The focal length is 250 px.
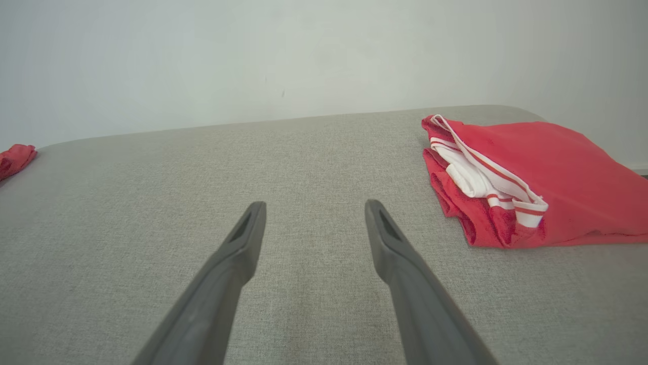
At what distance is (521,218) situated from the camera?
184 mm

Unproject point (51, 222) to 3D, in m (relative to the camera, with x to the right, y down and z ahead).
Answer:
(-0.318, 0.025, 0.272)

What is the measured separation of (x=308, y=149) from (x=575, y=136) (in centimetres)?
31.7

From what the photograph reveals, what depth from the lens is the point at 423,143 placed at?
1.068 ft

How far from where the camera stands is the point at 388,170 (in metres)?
0.284

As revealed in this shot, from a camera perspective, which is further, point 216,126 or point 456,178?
point 216,126

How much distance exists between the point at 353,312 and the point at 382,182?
14.3cm

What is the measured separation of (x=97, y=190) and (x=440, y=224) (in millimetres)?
406

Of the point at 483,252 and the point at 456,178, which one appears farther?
the point at 456,178

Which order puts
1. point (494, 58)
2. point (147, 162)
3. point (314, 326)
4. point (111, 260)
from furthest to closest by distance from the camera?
point (494, 58), point (147, 162), point (111, 260), point (314, 326)

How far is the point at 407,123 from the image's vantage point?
0.379 meters

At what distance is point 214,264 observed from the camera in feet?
0.252

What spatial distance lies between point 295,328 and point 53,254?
10.44 inches

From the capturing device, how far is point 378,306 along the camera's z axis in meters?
0.180

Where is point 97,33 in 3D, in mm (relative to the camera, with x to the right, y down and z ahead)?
(-487, -358, 499)

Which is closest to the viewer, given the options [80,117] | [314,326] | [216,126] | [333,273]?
[314,326]

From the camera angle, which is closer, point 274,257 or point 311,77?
point 274,257

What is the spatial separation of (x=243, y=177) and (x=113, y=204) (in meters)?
0.155

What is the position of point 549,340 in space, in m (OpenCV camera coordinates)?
(0.148, 0.092, 0.155)

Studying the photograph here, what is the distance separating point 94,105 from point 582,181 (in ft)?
3.041

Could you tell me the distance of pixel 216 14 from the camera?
47.7 cm

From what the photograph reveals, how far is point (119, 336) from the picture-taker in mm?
182

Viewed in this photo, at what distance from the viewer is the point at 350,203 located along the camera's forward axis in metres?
0.251
